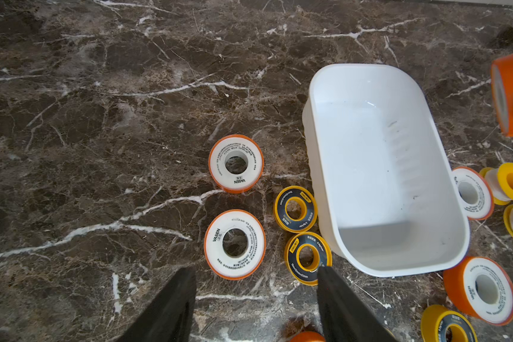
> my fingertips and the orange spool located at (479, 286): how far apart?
About 35.2 centimetres.
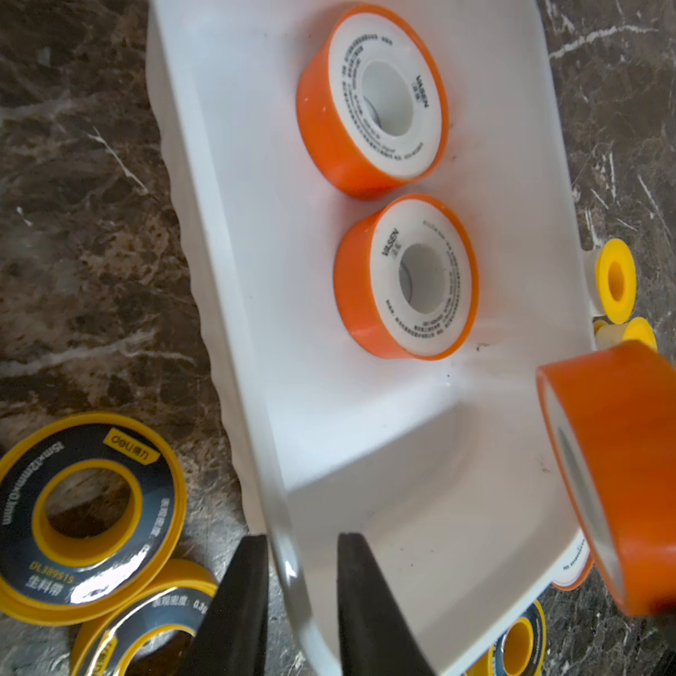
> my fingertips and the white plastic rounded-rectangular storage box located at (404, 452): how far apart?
About 10.9 centimetres.
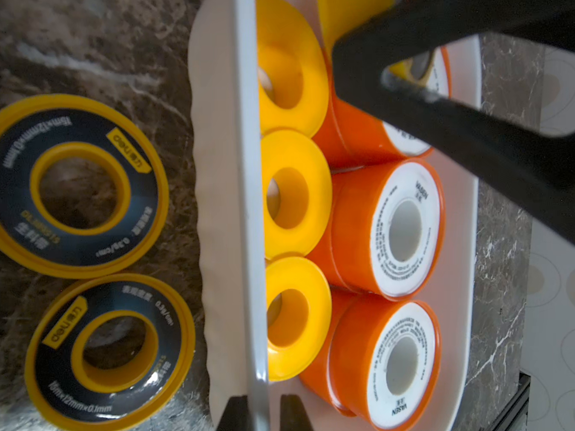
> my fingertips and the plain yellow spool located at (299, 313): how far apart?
About 5.8 centimetres.
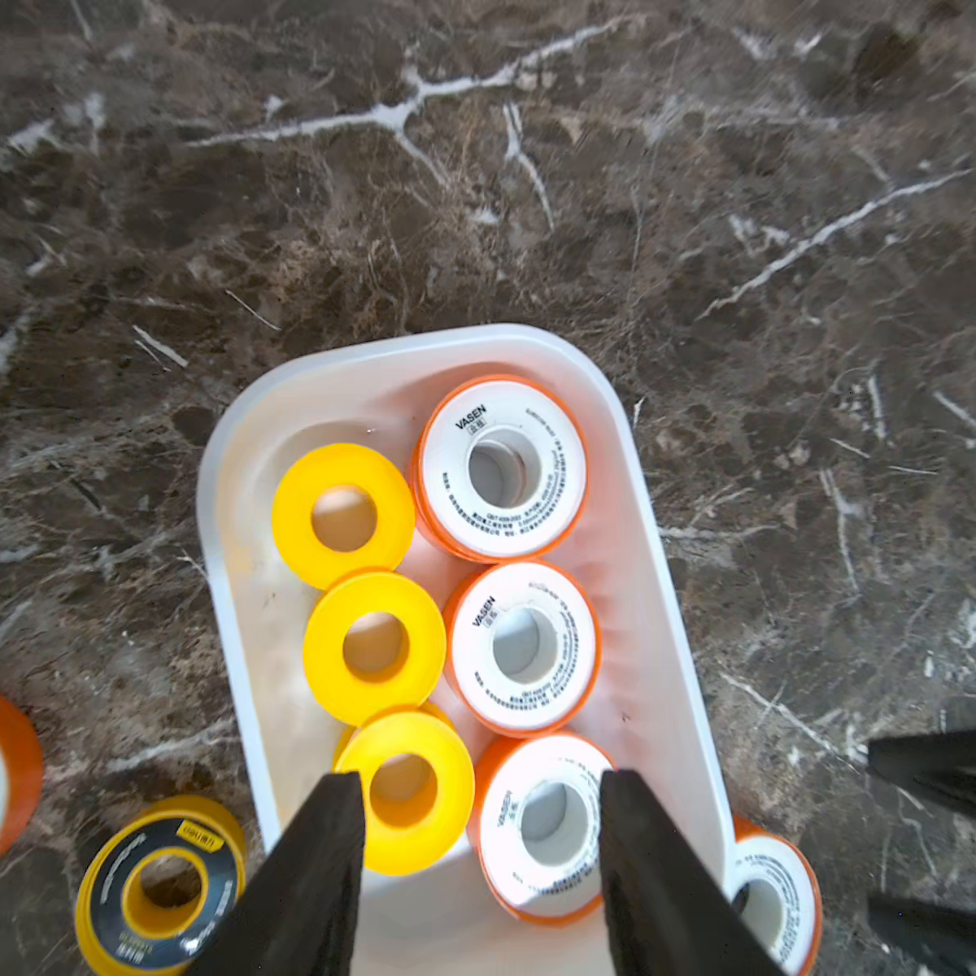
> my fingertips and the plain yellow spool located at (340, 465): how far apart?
About 15.7 centimetres.
